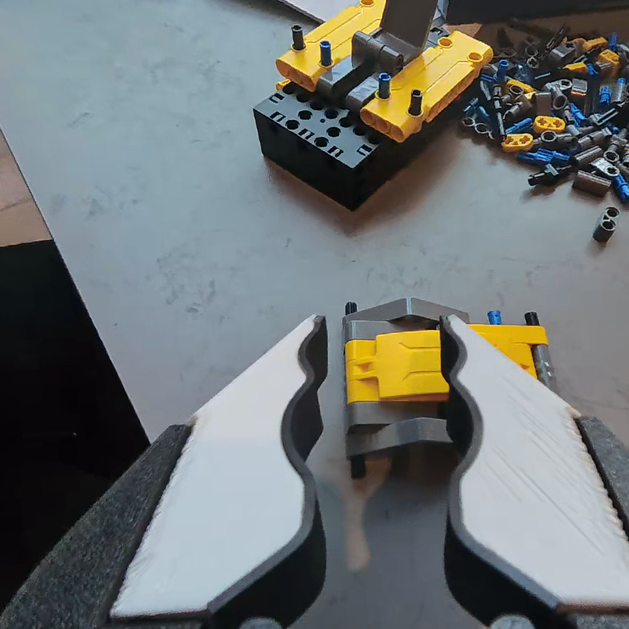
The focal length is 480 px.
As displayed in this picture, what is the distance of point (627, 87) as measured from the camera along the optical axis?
0.25m

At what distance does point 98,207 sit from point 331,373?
131mm

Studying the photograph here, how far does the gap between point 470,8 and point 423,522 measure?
0.28 metres

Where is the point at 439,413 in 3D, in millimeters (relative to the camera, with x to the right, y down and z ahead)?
(44, 35, 159)

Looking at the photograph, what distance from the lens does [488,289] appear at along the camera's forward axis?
0.20m

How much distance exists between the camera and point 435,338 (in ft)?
0.54

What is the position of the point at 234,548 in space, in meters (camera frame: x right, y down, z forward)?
(-0.011, 0.034, 0.069)

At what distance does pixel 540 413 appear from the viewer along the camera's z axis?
0.09 metres

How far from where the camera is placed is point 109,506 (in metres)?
0.08

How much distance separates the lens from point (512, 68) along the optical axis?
0.866 ft

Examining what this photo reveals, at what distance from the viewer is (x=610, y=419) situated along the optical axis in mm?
163

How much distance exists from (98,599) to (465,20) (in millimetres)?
331

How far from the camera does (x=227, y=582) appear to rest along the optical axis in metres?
0.06

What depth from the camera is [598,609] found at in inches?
2.09

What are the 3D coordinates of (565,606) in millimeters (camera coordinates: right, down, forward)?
(33, 38, 54)
